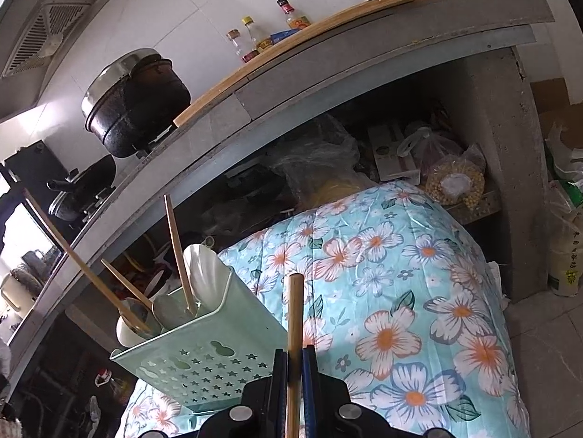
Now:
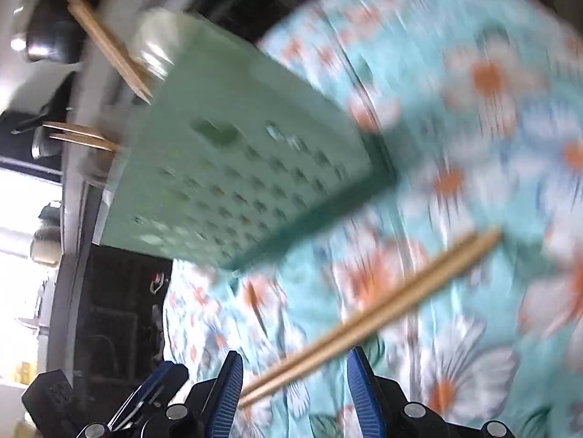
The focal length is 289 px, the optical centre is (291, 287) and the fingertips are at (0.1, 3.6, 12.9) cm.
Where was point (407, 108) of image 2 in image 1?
[334, 347]
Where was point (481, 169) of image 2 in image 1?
[358, 398]
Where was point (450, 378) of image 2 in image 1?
out of view
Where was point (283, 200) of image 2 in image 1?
[245, 385]
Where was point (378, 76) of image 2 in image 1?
[326, 316]
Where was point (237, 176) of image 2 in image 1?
[223, 368]
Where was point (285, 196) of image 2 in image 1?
[246, 384]
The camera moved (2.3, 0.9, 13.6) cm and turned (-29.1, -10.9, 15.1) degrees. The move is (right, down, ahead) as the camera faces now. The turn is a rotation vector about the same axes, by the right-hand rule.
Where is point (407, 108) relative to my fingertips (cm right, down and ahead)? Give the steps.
Match in image 1: (334, 347)
Lens distortion: too large to triangulate
Depth ≈ 16.1 cm
Right of the camera ≈ 8.1 cm
Down from the camera ≈ -12.5 cm
Offset = (right, down, depth) - fingertips = (8.1, -12.5, 16.1) - (0.1, 3.6, 12.9) = (8.0, -16.1, 3.2) cm
Between the fingers? no
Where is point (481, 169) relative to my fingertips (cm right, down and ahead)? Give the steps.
Match in image 1: (358, 398)
Lens distortion: too large to triangulate
Depth ≈ 11.8 cm
Right of the camera ≈ 9.9 cm
Down from the camera ≈ -6.1 cm
Offset = (right, down, depth) - fingertips = (9.9, -6.1, 11.8) - (0.1, 3.6, 12.9) = (9.8, -9.7, -1.1) cm
Between the fingers? no
